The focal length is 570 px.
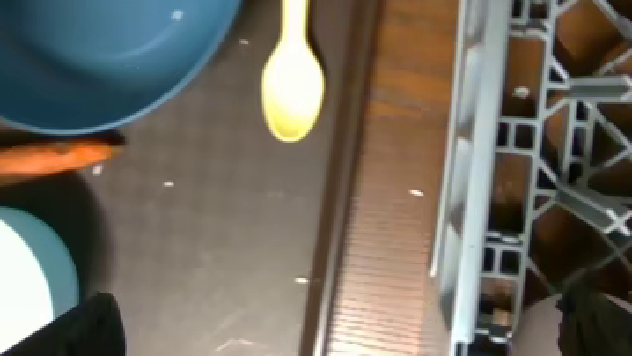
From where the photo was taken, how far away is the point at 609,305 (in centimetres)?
8.6

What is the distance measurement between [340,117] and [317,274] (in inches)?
3.61

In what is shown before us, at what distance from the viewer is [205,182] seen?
34.1 cm

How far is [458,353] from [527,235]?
0.096m

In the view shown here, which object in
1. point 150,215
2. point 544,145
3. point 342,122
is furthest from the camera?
point 150,215

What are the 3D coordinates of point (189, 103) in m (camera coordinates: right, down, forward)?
(-0.074, -0.044, 0.336)

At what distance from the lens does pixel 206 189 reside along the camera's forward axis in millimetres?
341

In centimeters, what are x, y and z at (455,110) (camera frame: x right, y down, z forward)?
(7.6, -3.7, 30.6)

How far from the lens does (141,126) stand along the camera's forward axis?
343 mm

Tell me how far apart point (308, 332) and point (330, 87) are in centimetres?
14.3

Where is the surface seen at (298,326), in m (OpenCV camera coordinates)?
(-0.010, 0.086, 0.343)

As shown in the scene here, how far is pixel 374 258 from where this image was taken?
0.330 meters

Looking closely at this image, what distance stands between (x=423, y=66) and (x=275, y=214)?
119 millimetres

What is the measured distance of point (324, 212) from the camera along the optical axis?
33.0cm

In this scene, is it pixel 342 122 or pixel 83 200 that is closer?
pixel 342 122

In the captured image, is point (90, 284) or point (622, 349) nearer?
point (622, 349)

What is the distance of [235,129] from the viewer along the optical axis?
0.333 m

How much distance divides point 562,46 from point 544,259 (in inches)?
4.53

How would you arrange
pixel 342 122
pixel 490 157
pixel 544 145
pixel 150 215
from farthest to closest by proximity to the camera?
pixel 150 215
pixel 342 122
pixel 544 145
pixel 490 157

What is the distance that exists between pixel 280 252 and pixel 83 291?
0.128 metres

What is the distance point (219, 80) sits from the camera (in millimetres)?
331

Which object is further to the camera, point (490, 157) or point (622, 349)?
point (490, 157)

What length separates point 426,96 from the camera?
313mm
